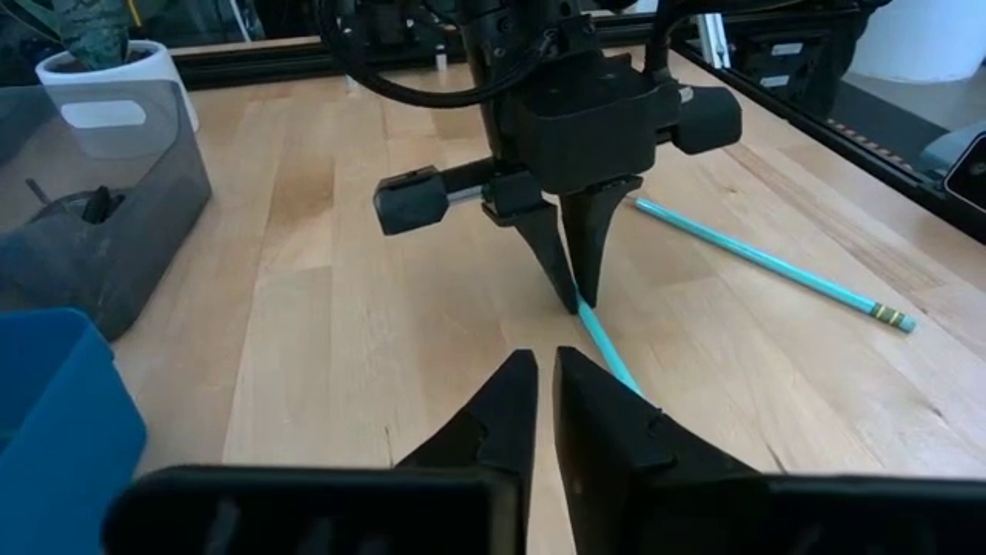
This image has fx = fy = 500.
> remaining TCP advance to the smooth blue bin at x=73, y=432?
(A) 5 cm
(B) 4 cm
A
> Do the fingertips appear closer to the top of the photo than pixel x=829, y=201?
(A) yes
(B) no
B
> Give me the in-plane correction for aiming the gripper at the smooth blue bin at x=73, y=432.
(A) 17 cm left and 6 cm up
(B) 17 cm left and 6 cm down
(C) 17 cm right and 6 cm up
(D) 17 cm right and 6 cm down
B
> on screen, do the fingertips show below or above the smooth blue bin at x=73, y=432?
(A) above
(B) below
A
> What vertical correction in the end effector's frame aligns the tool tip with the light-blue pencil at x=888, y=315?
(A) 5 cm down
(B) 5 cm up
A
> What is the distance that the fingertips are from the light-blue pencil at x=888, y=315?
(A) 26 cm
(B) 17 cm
A
